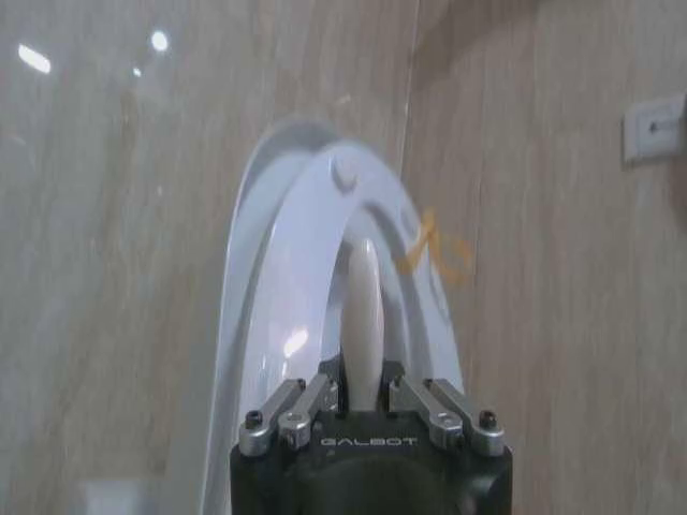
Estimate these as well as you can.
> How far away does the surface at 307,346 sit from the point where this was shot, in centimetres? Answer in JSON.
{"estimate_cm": 31.2}
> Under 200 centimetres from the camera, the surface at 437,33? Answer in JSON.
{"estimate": true}
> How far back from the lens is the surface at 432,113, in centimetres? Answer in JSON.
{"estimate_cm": 109.3}
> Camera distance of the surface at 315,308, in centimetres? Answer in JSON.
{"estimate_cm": 33.0}
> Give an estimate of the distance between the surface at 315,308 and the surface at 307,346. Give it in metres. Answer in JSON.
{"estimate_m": 0.030}
